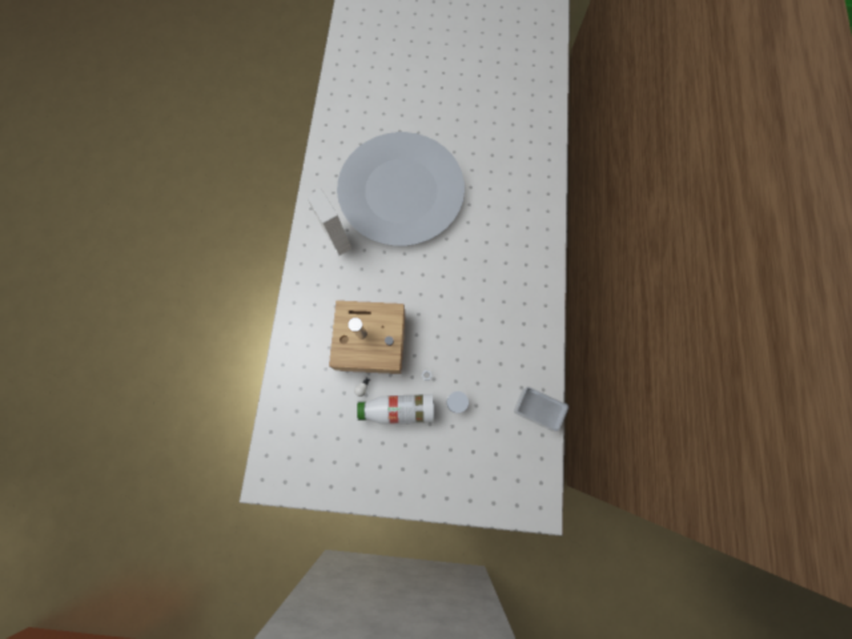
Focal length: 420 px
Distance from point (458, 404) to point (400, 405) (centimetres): 10
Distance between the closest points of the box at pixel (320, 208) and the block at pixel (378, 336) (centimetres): 10
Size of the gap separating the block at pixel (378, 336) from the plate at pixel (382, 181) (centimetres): 12
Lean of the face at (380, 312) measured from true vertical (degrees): 90
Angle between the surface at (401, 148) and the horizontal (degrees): 15
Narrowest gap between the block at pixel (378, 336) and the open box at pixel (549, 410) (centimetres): 20
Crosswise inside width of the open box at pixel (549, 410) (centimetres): 4
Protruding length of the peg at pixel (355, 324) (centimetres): 6
